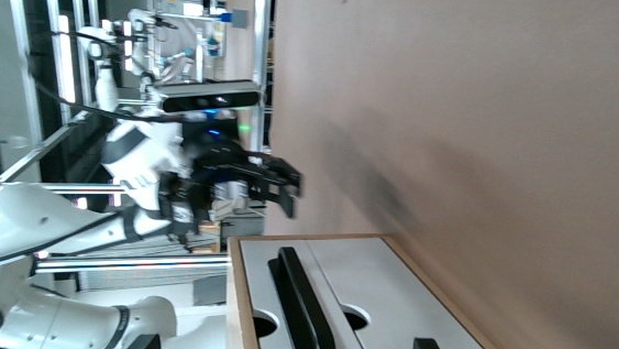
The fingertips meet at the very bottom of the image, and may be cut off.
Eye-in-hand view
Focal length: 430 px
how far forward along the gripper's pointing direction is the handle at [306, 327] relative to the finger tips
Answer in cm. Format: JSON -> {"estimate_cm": 14.8}
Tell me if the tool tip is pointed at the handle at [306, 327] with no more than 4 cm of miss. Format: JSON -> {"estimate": false}
